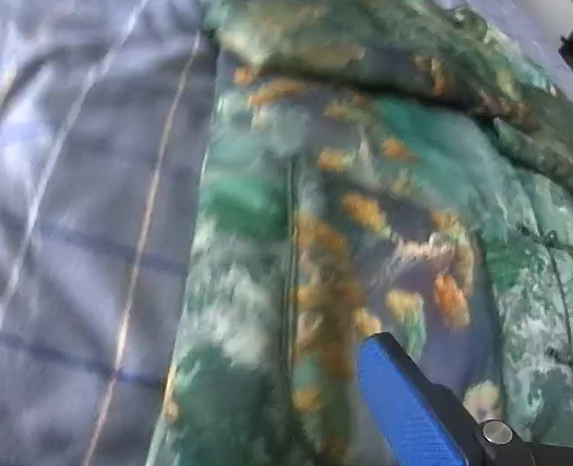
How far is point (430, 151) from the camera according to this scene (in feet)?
0.863

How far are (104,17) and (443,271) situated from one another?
245mm

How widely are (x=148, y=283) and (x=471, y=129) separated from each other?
26.0 centimetres

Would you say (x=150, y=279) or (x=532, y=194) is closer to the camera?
(x=150, y=279)

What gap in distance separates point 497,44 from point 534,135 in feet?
0.576

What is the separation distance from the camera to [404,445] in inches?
3.31

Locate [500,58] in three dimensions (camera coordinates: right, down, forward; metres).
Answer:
(0.270, -0.197, 0.471)

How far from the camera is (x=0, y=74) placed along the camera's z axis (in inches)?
6.98

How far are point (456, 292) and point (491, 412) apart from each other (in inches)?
2.29

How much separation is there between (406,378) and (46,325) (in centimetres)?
11.4

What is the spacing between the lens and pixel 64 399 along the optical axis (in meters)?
0.126

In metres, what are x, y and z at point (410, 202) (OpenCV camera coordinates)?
(0.063, -0.015, 0.221)

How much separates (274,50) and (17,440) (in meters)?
0.235

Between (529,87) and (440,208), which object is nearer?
(440,208)

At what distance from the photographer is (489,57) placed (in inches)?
18.10

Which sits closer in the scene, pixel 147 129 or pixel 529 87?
pixel 147 129

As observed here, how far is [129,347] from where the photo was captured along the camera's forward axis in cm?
14.5

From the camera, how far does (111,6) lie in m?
0.253

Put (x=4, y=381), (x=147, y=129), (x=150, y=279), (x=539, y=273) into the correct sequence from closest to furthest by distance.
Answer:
1. (x=4, y=381)
2. (x=150, y=279)
3. (x=147, y=129)
4. (x=539, y=273)

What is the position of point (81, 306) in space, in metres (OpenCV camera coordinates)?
(-0.070, 0.027, 0.143)

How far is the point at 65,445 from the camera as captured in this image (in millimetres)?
120

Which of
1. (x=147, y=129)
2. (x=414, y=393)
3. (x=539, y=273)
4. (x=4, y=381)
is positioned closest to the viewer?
(x=414, y=393)

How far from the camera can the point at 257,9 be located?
0.883 ft
